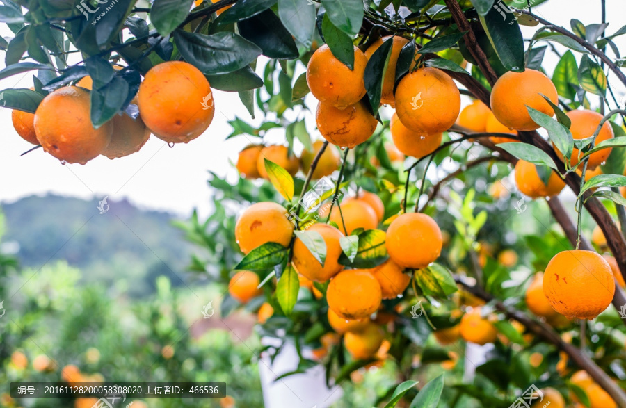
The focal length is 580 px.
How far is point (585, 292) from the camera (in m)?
0.566
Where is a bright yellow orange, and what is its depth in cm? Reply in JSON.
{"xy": [176, 101], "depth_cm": 53.4}
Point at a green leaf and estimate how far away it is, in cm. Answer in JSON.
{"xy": [216, 51], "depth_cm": 55.7}
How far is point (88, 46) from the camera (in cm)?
53.7
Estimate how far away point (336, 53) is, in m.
0.566
